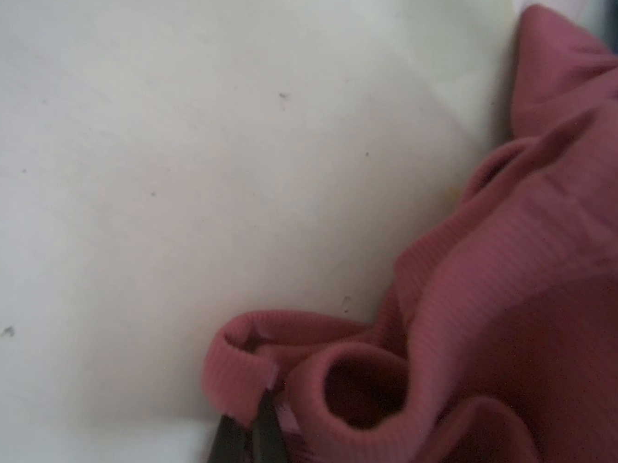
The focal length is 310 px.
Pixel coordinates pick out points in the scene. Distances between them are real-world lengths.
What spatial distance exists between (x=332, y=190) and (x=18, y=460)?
0.114 m

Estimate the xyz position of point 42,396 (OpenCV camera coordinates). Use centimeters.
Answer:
(-7.0, 4.1, 7.0)

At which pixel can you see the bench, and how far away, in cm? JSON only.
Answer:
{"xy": [105, 157], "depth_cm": 7.4}

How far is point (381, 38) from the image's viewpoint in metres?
0.113

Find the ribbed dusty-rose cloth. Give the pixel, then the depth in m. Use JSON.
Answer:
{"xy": [536, 277], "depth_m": 0.073}

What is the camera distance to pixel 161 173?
0.081 metres

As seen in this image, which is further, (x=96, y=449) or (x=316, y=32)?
(x=316, y=32)

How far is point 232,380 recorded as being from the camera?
0.080 meters

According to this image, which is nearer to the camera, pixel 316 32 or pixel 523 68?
pixel 316 32

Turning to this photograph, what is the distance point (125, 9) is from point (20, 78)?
31mm

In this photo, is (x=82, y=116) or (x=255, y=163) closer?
(x=82, y=116)

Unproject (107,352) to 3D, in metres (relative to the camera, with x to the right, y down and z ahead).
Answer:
(-0.056, 0.031, 0.077)

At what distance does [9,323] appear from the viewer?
0.066 metres

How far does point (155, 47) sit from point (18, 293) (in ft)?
0.232

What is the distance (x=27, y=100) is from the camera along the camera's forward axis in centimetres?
6.5

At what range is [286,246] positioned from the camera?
10.0 centimetres

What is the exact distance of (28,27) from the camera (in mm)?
65

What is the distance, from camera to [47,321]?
70 millimetres

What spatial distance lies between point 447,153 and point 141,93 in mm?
109
